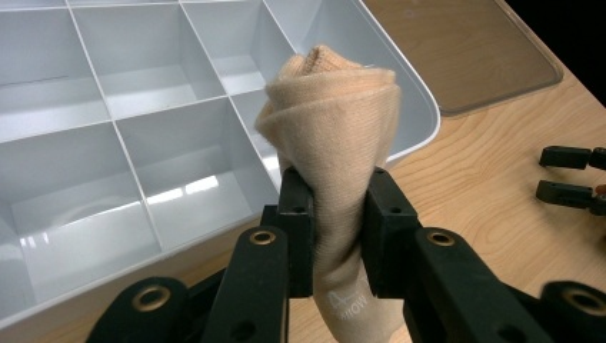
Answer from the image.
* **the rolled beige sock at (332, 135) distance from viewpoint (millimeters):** 80
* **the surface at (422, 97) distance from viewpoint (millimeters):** 212
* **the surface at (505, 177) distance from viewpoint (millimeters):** 318
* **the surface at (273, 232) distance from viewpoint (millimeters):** 71
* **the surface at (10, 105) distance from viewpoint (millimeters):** 191
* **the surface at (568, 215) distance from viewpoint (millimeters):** 324
